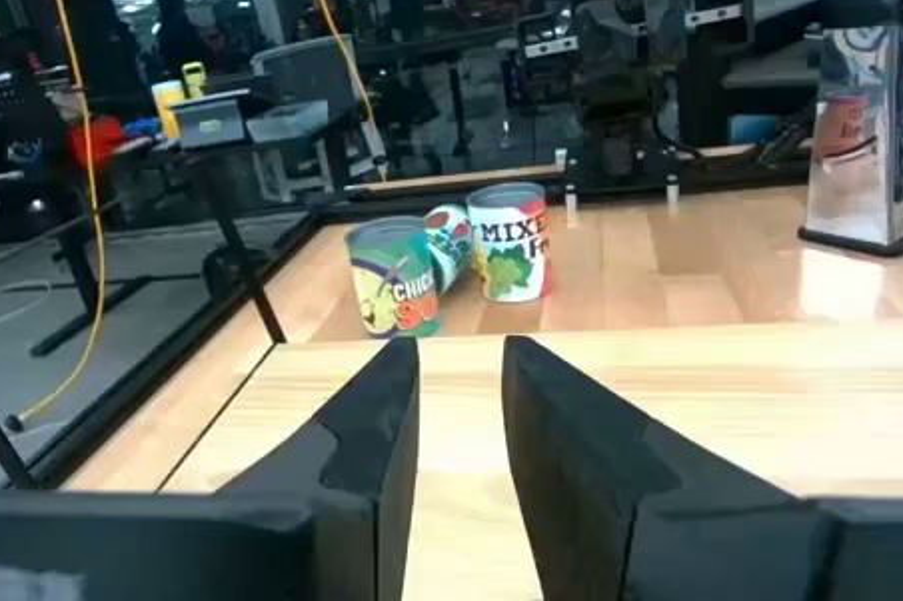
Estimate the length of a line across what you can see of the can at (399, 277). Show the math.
Actual size ≈ 6.0 cm
Edges: (356, 285), (433, 272)
Size in pixels = √((433 − 356)² + (285 − 272)²) = 78 px
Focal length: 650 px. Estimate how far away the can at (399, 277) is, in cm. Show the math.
Depth = focal length × actual size ÷ size in pixels = 650 × 6.0 ÷ 78 = 50.0 cm
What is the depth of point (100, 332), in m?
2.87
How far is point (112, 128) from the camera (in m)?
2.41
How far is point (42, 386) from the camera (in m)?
2.48
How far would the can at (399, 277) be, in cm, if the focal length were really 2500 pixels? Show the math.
Depth = focal length × actual size ÷ size in pixels = 2500 × 6.0 ÷ 78 = 192.3 cm
